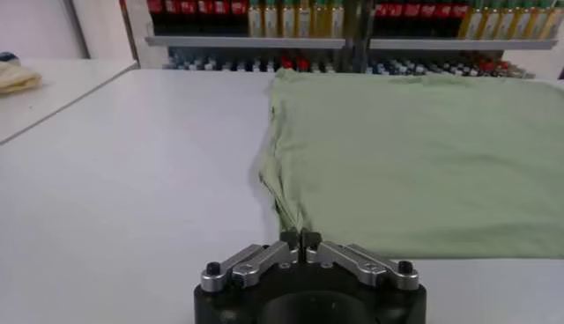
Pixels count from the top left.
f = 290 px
The z-distance from the camera to the surface at 533,239 is 22.7 centimeters.
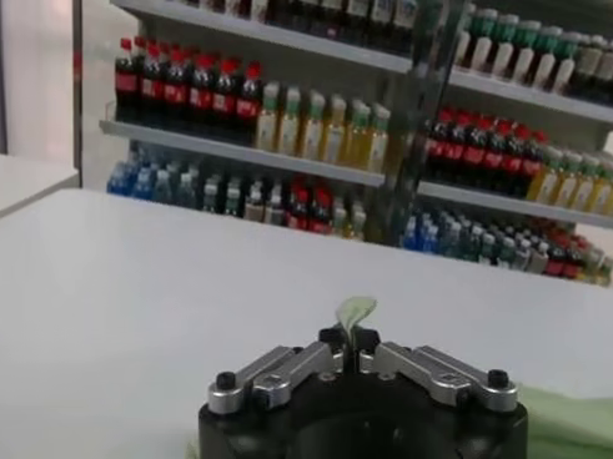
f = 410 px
The z-distance from the camera to the surface at 155,301 is 34.1 centimeters.
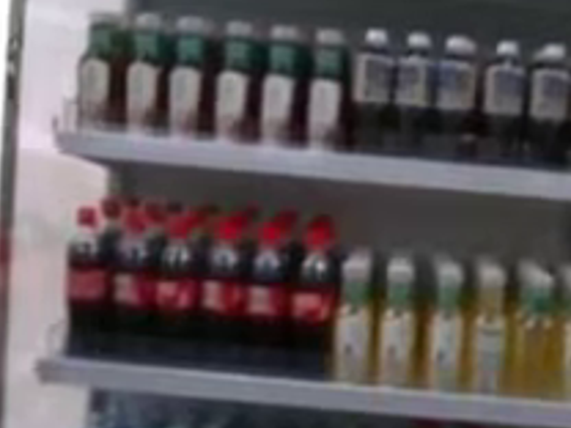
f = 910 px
The z-distance from the camera to the surface at 322,275 is 146.3 centimeters.
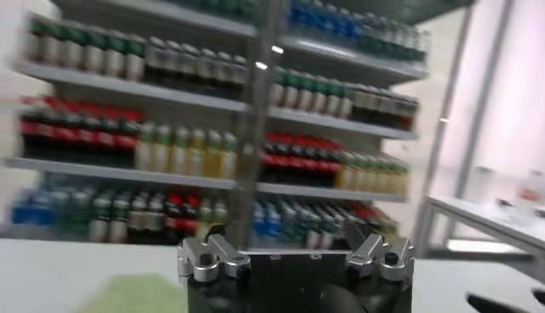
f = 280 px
The z-distance from the camera to the surface at 272,48 is 118.4 centimeters.
